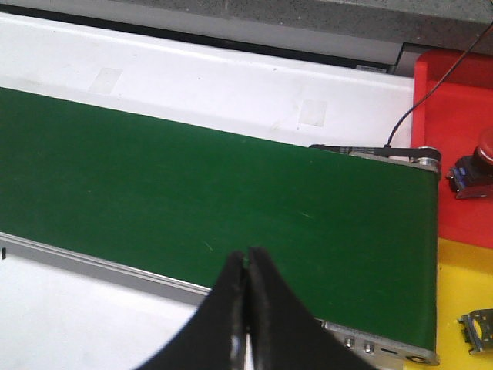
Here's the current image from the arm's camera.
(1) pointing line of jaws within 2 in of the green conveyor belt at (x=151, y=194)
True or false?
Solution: False.
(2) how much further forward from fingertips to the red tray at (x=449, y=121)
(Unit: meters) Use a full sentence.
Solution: The remaining forward travel before the fingers are even with the red tray at (x=449, y=121) is 0.346 m.
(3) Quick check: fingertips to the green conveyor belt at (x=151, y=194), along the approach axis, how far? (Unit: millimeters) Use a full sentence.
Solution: Along the tool axis, the green conveyor belt at (x=151, y=194) sits beyond the tool tip by 207 mm.
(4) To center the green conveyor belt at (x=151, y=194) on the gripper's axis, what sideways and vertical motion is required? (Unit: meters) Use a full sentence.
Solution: To line the gripper up with the green conveyor belt at (x=151, y=194) in its own frame, it should move 0.086 m to the left and 0.061 m down.
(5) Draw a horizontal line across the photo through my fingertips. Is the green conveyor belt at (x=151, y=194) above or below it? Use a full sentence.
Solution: The green conveyor belt at (x=151, y=194) appears above the fingertips in the photo.
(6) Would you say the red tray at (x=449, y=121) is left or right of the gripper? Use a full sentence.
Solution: The red tray at (x=449, y=121) lies to the gripper's right.
